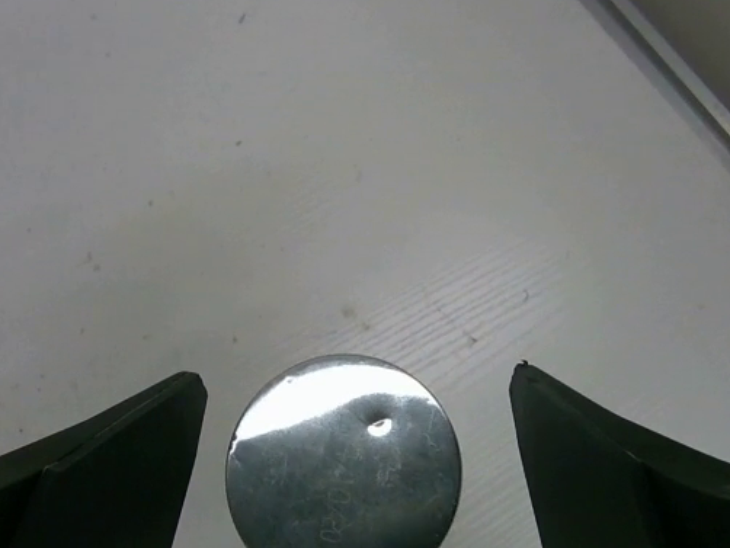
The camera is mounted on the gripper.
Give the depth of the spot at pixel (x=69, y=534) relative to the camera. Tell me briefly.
About 84 mm.
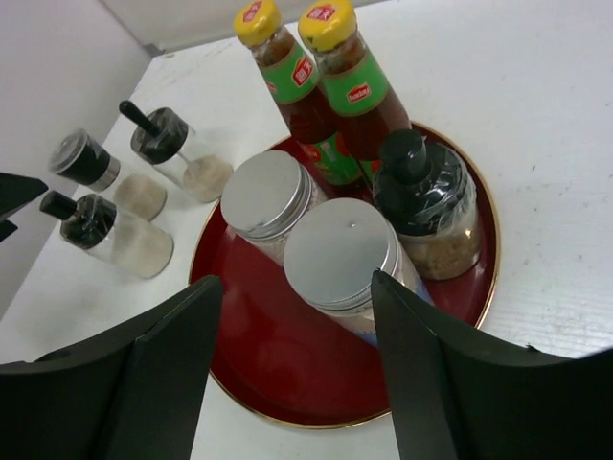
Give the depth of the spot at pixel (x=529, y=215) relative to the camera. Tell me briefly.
About 300 mm.
